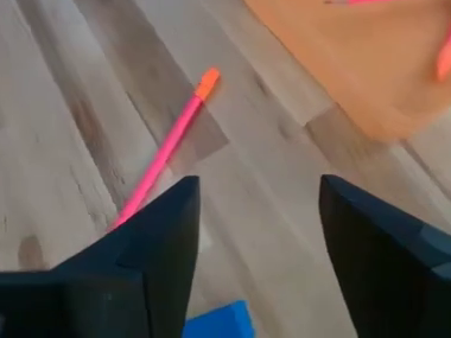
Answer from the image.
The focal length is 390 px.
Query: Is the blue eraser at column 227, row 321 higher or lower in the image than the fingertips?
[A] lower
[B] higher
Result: [A]
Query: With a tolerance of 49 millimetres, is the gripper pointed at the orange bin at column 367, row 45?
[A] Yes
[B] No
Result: [B]
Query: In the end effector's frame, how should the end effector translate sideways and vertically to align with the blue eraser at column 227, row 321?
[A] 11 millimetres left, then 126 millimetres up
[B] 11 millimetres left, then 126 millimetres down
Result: [B]
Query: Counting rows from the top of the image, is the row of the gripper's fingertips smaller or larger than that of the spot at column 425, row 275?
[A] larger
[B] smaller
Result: [B]
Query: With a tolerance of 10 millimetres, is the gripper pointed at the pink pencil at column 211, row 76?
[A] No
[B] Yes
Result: [A]
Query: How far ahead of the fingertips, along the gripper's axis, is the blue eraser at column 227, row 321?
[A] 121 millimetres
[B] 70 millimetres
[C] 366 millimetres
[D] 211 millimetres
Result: [B]
